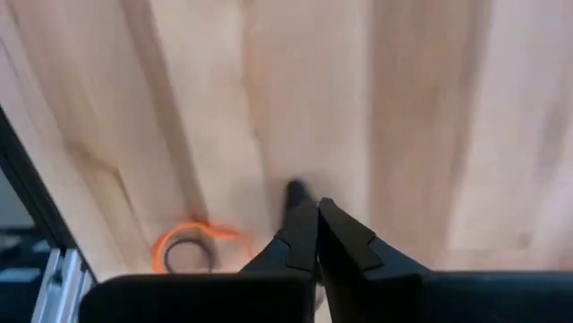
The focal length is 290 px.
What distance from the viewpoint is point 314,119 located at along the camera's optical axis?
0.133m

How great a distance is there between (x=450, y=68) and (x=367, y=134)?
0.138 ft

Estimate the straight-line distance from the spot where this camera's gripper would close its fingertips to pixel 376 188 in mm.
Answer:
48

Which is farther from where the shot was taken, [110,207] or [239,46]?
[110,207]

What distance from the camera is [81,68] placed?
0.133 meters

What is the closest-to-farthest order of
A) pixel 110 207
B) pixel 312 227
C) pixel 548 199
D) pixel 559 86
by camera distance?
pixel 312 227
pixel 559 86
pixel 548 199
pixel 110 207

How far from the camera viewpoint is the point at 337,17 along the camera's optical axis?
11.4 centimetres

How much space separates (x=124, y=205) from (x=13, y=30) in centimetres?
9.6

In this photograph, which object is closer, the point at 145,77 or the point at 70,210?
the point at 145,77

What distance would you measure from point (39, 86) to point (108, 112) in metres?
0.034

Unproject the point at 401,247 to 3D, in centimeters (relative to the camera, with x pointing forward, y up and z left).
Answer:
(16.0, -4.7, -6.0)

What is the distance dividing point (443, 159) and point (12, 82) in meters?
0.210

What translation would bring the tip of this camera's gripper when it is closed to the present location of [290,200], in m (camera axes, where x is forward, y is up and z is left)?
(0.042, -0.002, 0.011)

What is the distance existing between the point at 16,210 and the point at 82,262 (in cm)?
5.0

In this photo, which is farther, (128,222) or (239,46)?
(128,222)

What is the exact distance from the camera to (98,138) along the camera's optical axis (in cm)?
14.9

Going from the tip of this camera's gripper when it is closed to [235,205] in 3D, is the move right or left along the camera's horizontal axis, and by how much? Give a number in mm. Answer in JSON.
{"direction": "left", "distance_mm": 42}

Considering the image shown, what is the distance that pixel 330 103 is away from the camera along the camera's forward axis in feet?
0.423

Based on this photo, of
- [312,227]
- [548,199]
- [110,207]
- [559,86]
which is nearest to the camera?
[312,227]

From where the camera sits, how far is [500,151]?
13.0 centimetres

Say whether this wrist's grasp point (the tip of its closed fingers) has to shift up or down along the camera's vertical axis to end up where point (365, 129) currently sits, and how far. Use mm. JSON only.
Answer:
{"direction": "up", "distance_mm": 33}

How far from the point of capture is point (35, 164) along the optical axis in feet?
0.526

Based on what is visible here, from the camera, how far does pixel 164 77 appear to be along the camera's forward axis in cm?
13.1

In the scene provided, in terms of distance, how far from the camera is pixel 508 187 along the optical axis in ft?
0.452

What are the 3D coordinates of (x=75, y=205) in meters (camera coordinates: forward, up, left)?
(0.171, -0.026, 0.129)

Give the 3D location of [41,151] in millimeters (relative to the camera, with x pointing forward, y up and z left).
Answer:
(156, 6, 136)

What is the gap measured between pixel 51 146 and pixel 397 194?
0.601ft
